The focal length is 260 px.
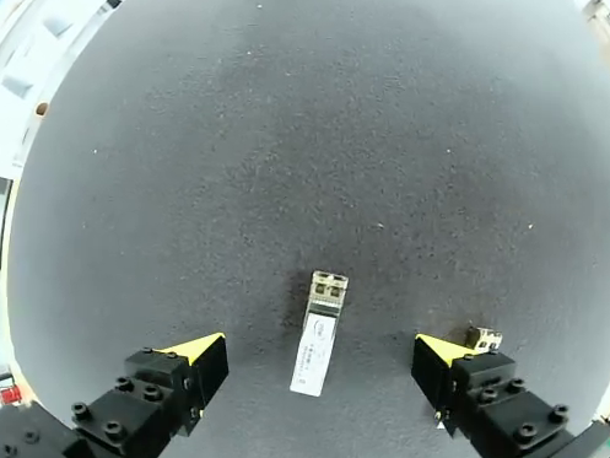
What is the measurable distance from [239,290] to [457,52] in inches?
7.64

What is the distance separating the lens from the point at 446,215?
10.9 centimetres

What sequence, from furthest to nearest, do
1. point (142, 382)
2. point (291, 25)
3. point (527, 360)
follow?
point (291, 25), point (527, 360), point (142, 382)

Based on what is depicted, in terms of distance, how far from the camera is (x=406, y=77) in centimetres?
11.9

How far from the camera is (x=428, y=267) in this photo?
0.353ft

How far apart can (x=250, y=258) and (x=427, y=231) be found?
0.271 ft

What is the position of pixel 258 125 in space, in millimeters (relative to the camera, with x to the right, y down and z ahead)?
(-24, -53, 125)

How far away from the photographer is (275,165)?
0.397 ft

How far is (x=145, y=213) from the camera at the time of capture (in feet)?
0.419

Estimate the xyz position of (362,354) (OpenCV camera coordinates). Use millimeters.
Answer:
(26, 57, 107)

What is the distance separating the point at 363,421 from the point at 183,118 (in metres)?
0.195

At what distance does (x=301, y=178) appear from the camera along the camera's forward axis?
11.9 centimetres

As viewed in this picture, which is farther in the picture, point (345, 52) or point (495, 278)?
point (345, 52)

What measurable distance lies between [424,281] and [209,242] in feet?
0.340

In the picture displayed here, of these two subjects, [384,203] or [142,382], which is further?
[384,203]

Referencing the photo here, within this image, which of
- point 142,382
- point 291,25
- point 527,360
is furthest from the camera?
point 291,25

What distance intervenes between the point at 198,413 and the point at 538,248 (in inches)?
7.09

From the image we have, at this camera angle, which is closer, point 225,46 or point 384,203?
point 384,203

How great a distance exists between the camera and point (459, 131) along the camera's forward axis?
11.2 centimetres

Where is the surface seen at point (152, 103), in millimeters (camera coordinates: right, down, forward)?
(-103, -85, 138)

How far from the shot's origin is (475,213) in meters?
0.107

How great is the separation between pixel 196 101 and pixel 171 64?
5.4 cm

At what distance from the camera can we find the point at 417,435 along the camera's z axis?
96 mm
